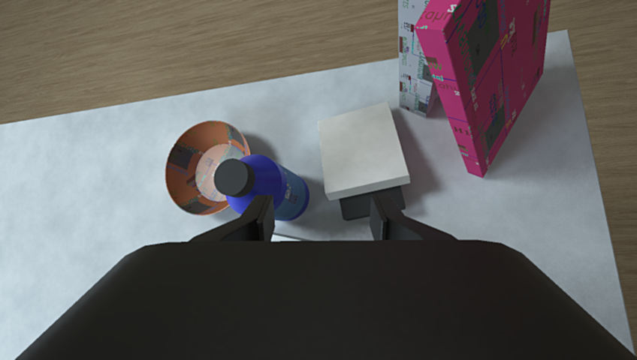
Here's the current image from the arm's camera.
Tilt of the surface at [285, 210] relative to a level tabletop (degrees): 90
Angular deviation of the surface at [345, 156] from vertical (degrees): 71
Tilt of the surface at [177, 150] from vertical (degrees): 22
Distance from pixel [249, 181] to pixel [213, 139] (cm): 17.3
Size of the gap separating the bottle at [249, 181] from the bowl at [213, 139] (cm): 0.7
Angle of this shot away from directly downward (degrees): 18
